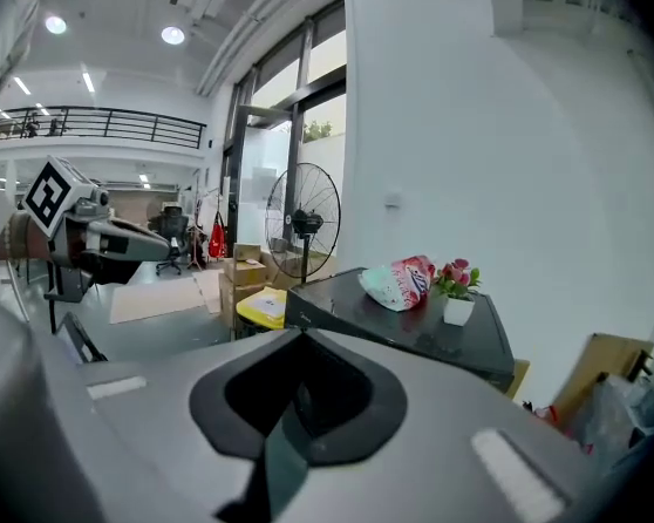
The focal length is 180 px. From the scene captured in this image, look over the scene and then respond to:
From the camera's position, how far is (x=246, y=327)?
0.939 metres

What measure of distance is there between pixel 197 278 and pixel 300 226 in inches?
89.16

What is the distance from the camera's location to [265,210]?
2.011 meters

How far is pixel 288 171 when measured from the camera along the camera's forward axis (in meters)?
1.947

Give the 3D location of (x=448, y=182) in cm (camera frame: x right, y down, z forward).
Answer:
(65.0, -39.7, 79.8)

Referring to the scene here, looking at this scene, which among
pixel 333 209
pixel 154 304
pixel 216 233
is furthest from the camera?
pixel 216 233

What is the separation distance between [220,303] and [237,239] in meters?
0.756

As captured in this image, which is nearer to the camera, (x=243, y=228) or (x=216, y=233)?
(x=243, y=228)

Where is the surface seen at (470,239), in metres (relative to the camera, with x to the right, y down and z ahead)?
(0.726, -0.092, 0.777)

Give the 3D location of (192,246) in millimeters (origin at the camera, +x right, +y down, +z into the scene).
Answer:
(-2446, -225, 2704)

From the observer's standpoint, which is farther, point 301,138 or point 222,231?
point 222,231

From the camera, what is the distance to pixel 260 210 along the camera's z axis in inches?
78.50

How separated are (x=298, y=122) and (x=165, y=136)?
394.4 cm

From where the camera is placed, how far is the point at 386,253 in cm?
108.6

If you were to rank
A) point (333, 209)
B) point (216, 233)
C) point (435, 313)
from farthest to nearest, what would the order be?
1. point (216, 233)
2. point (333, 209)
3. point (435, 313)

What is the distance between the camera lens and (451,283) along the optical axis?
1.220ft

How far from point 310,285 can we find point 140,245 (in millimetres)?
501

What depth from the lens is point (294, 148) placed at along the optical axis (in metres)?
1.850

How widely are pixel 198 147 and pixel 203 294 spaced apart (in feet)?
13.436

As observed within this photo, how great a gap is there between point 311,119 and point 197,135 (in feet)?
12.783

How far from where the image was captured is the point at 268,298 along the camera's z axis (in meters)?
1.061

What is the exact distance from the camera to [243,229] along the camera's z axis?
193.2 cm

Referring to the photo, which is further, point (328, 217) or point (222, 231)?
point (222, 231)
